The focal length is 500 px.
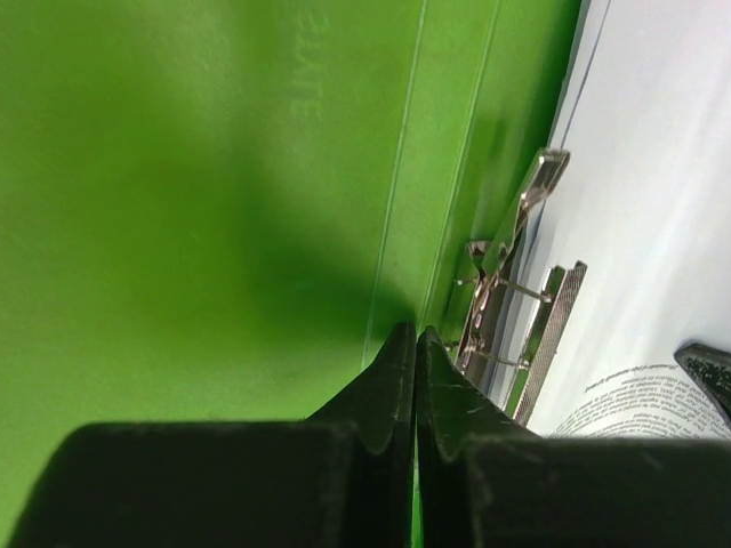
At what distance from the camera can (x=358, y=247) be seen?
0.418ft

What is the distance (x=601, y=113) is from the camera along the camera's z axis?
13.5 cm

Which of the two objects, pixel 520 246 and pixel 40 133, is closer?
pixel 40 133

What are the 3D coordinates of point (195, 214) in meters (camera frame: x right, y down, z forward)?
(-0.035, -0.013, 0.107)

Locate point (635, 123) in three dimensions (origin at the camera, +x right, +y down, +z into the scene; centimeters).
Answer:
(8.2, -4.6, 14.2)

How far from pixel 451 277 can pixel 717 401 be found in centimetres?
18.0

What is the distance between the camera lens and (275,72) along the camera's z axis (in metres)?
0.098

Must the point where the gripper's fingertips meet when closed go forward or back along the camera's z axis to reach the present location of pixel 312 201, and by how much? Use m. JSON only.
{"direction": "back", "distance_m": 0.032}

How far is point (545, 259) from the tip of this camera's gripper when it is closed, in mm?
51

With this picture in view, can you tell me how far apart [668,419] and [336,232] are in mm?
228

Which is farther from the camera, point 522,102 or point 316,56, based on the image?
point 522,102

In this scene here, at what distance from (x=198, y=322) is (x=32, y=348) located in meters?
0.032

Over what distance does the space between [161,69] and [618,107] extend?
119 mm

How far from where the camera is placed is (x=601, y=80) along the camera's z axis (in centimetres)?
12.9

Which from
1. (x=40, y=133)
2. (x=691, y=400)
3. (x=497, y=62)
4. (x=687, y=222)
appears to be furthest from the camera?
(x=691, y=400)

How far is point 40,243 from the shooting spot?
0.098m

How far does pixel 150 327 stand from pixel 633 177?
0.489 ft

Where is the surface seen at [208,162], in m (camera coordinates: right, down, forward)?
(-0.031, -0.022, 0.102)

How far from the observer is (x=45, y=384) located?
11.3 cm

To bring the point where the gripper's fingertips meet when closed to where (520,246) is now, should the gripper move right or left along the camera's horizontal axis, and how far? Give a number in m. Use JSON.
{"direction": "right", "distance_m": 0.033}

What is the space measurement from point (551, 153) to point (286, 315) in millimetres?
84

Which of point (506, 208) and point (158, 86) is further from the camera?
point (506, 208)

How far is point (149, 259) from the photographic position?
108 mm

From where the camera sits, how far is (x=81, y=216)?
98 mm

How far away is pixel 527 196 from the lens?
13.8 cm

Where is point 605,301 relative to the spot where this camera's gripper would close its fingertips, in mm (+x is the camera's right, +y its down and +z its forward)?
(81, -8, 40)

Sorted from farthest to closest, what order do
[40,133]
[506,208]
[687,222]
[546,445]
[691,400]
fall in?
[691,400] → [687,222] → [506,208] → [40,133] → [546,445]
